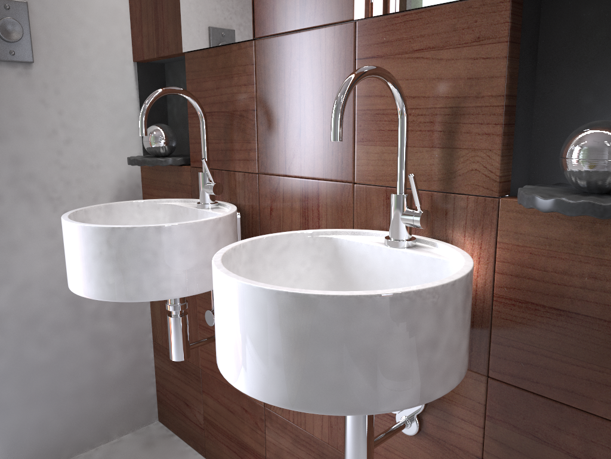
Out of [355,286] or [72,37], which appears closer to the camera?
[355,286]

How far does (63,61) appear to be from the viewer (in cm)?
156

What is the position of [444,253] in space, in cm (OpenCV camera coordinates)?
(24, 4, 90)

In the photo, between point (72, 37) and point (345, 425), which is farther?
point (72, 37)

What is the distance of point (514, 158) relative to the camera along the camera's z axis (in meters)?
0.90

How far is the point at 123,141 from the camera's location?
1.72 meters

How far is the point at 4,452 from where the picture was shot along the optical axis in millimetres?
1596

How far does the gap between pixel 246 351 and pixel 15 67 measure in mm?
1209

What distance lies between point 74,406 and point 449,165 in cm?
146

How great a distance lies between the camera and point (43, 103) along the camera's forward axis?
1.54m

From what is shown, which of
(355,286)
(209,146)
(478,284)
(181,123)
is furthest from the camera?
(181,123)

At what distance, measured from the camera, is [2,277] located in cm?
153

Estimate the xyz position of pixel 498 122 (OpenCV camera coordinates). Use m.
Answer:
(0.31, -0.17, 0.85)

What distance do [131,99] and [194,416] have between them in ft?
3.46

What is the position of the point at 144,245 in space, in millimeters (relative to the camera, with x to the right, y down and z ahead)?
(-342, 33, 1120)

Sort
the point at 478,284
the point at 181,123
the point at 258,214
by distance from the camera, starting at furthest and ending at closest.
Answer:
the point at 181,123 > the point at 258,214 > the point at 478,284

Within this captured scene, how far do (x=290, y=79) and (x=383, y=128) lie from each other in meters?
0.29

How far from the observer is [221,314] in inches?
30.7

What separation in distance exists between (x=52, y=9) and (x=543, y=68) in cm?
134

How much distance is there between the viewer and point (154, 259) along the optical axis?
113 centimetres

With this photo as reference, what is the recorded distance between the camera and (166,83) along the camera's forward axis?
5.90 ft

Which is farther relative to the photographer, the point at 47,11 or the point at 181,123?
the point at 181,123

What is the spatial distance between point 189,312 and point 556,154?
1.17m
